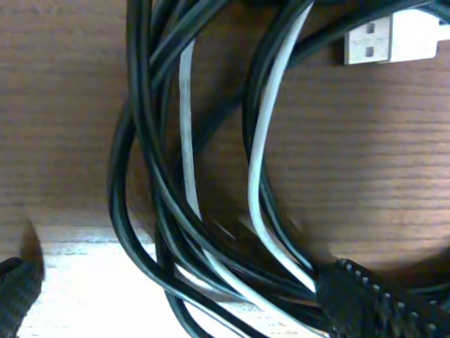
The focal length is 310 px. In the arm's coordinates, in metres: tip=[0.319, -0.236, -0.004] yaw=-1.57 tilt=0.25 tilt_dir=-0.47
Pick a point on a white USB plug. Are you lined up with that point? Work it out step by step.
White USB plug: at (399, 38)
Spot straight below the gripper: (177, 277)
Gap right in the image ≈ 0.061 m
Gap up in the image ≈ 0.071 m
Image right, in the arm's axes = (cos(yaw), sin(yaw)) = (cos(-1.57), sin(-1.57)) = (0.001, -1.000)
Image up, in the arm's axes = (-sin(yaw), cos(yaw)) = (1.000, 0.001)
Move = gap right * image right + gap up * image up = 0.061 * (0.001, -1.000) + 0.071 * (1.000, 0.001) = (0.071, -0.061) m
Target = tip + move = (0.319, -0.236) + (0.071, -0.061) = (0.390, -0.297) m
Distance to move = sqrt(0.071^2 + (-0.061)^2) = 0.094 m
Lined up (within 0.02 m)? 0.094 >= 0.02, so no
